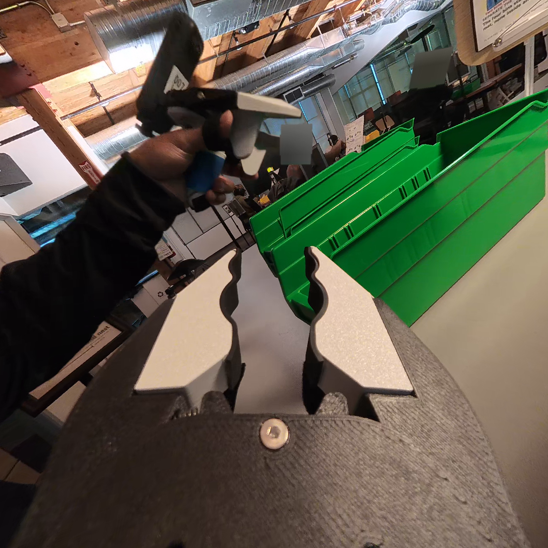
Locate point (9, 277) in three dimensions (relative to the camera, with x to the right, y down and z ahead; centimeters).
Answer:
(-30.3, 0.3, 27.3)

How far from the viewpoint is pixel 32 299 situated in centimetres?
27.2

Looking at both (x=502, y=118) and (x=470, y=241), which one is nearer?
(x=470, y=241)

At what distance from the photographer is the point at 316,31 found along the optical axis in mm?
4892

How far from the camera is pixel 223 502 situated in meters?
0.042

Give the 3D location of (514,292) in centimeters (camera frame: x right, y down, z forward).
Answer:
(18.2, 1.4, 17.7)

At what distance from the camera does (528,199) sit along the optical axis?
0.234 metres

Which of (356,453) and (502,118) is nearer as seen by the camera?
(356,453)

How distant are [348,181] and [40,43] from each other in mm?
3593

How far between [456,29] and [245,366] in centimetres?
73.2

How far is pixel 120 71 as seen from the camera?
2.203 meters

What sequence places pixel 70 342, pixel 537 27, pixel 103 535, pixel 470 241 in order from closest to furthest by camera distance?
pixel 103 535, pixel 470 241, pixel 70 342, pixel 537 27

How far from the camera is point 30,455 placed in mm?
1702

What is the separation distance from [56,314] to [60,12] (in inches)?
143.28

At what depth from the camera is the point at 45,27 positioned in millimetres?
2198

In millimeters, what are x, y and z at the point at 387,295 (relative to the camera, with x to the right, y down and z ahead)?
(87, 16, 180)

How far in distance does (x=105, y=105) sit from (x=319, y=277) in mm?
5429

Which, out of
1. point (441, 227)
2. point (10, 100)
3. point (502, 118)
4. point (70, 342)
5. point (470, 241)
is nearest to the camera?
point (441, 227)

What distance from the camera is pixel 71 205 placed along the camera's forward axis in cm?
404.7

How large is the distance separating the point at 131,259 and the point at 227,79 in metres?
5.393

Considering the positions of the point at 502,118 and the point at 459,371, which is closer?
the point at 459,371

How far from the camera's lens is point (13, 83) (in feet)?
7.113

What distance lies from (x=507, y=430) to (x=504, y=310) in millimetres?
89
